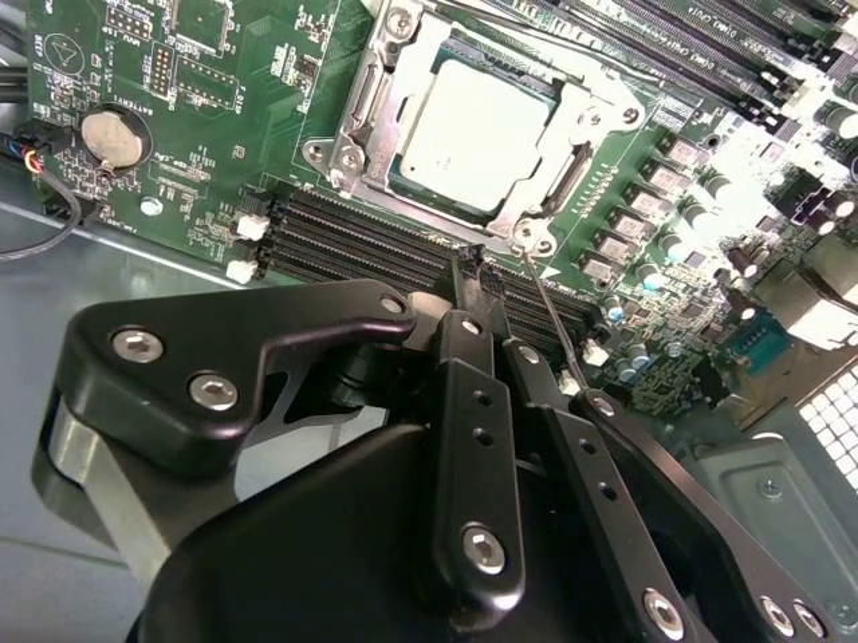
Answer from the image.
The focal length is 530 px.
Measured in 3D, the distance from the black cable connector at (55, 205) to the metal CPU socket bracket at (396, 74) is 13.7 centimeters.
